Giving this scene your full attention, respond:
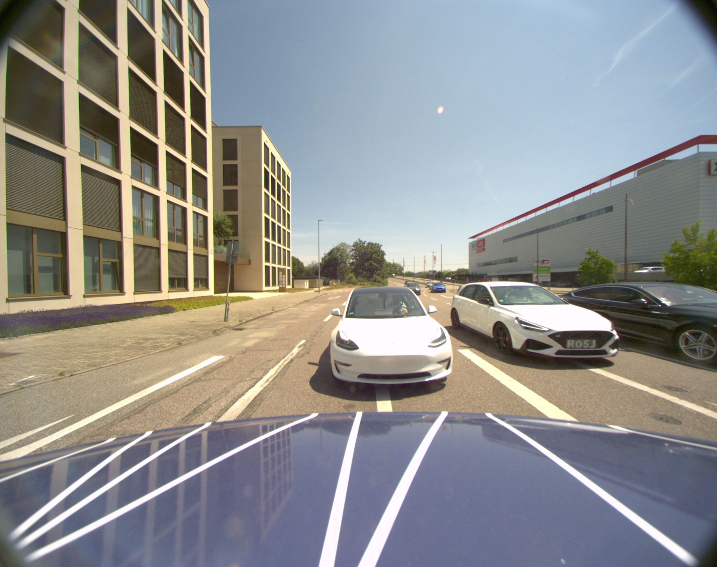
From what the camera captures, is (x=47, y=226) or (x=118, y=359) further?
(x=47, y=226)

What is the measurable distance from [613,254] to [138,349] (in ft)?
318

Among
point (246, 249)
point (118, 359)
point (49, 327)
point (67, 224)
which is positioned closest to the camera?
point (118, 359)

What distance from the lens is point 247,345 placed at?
736 cm

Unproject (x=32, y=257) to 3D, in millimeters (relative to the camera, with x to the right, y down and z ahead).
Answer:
(-14005, -1234, 10756)

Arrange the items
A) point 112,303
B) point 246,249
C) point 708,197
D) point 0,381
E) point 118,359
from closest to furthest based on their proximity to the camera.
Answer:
point 0,381 < point 118,359 < point 112,303 < point 246,249 < point 708,197

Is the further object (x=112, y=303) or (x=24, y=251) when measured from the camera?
(x=112, y=303)

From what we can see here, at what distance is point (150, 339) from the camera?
8121mm

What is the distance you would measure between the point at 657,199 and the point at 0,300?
9684 cm

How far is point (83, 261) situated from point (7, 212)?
3.10 metres

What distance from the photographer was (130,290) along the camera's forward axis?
1506 cm

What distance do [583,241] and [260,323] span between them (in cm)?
10029

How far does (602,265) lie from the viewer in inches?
1413

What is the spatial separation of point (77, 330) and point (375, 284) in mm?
65034

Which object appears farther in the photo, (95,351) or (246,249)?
(246,249)

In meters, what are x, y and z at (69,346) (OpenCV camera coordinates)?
(-8.18, 1.68, 7.08)

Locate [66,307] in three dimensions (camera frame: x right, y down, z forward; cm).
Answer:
(-1380, 100, 1183)

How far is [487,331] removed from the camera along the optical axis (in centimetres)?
562

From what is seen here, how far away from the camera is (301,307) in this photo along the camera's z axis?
59.4 ft

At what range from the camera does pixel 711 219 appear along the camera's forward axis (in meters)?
50.4

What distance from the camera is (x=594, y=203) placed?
74.0 m

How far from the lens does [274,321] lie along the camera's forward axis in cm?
1182

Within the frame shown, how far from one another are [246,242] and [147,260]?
1923 centimetres
